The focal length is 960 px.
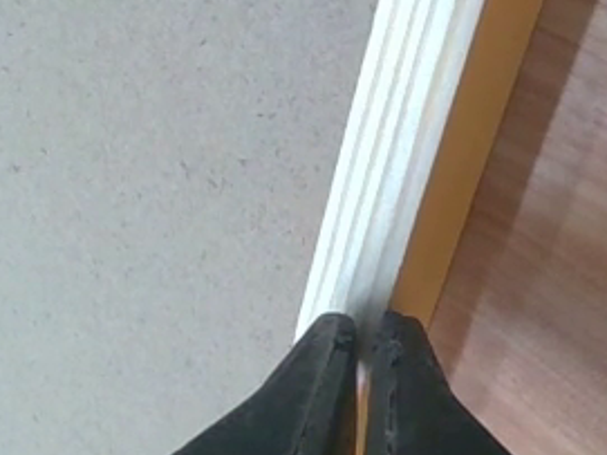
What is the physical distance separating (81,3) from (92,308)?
0.073 meters

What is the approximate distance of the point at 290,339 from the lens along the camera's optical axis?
0.610 feet

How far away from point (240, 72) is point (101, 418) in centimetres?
11.3

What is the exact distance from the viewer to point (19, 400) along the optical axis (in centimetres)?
27.0

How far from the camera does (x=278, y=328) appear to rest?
18.7 centimetres

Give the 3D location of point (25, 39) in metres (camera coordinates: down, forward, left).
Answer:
(-0.039, 0.207, 0.058)

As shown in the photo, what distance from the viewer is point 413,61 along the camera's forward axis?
5.23 inches

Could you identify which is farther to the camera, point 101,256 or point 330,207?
point 101,256

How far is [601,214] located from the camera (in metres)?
0.137

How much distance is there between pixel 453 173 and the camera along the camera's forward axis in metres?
0.143

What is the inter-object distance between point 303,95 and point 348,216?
0.025 m

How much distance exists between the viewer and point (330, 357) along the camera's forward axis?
0.122m

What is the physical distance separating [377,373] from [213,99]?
7.6 centimetres

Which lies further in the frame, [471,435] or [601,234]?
[601,234]

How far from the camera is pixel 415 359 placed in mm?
119

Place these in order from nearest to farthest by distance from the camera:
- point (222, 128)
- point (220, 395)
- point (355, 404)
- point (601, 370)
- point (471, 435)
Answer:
1. point (471, 435)
2. point (355, 404)
3. point (601, 370)
4. point (222, 128)
5. point (220, 395)

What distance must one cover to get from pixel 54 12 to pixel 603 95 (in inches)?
4.56

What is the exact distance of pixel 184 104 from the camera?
18.2cm

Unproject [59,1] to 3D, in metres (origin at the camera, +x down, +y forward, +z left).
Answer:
(-0.045, 0.195, 0.048)

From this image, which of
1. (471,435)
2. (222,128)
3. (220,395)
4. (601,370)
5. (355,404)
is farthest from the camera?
(220,395)

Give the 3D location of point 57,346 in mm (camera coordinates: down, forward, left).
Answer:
(30, 246, 61)

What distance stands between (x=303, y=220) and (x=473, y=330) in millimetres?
36

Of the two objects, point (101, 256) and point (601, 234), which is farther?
point (101, 256)
